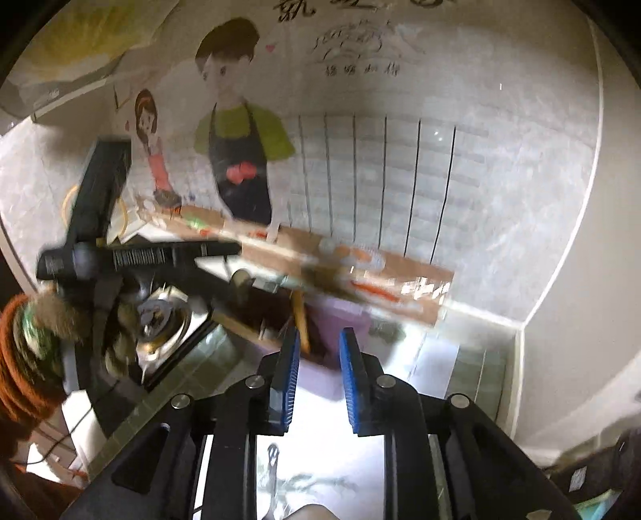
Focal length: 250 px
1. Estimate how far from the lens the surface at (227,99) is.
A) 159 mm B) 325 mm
B)
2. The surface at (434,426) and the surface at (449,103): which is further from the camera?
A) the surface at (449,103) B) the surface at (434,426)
A)
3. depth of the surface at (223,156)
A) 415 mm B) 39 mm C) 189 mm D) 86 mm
A)
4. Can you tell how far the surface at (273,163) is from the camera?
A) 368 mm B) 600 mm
A)
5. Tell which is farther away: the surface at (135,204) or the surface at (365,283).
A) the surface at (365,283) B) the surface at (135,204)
B)
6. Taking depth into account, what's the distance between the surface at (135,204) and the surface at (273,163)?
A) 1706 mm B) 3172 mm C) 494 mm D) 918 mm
D)
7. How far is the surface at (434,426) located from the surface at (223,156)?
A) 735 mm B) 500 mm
B)
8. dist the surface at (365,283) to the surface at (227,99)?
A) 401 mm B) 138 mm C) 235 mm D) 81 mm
A)
